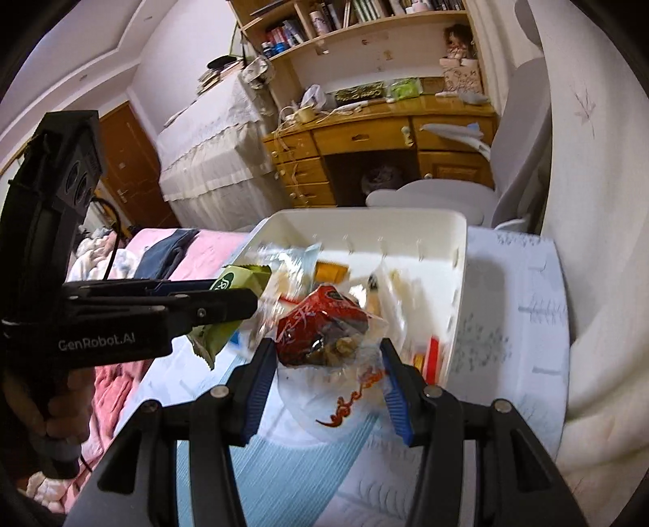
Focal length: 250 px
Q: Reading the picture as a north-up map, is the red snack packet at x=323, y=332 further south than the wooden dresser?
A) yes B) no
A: A
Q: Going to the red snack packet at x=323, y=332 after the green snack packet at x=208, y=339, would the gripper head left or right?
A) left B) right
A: B
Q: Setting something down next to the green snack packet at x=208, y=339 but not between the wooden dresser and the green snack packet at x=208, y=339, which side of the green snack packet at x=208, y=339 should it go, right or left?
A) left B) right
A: A
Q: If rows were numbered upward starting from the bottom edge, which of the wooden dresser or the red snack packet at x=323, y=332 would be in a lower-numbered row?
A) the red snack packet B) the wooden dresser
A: A
